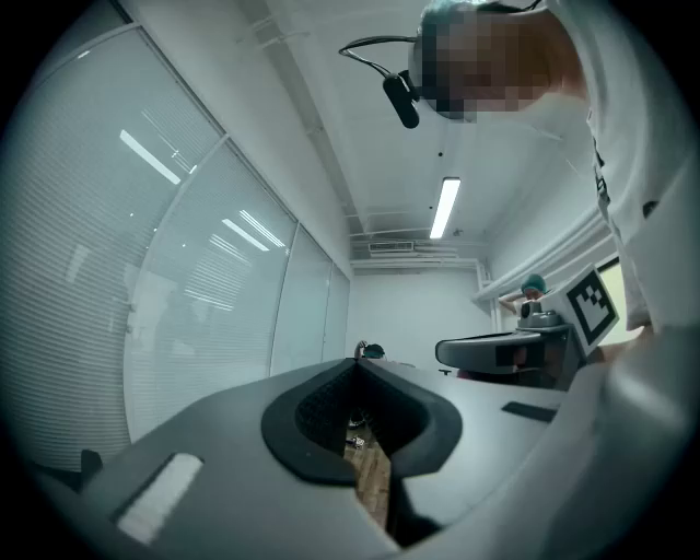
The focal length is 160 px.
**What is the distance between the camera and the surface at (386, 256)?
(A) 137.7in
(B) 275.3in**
A

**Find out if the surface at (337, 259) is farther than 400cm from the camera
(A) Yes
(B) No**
B

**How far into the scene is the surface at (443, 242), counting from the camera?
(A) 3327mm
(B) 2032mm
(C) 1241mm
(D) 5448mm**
A

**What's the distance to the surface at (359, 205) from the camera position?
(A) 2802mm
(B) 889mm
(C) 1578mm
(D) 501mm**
A

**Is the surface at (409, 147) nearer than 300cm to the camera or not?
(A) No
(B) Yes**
B

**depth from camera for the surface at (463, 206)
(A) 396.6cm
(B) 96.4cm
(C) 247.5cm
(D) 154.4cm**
C

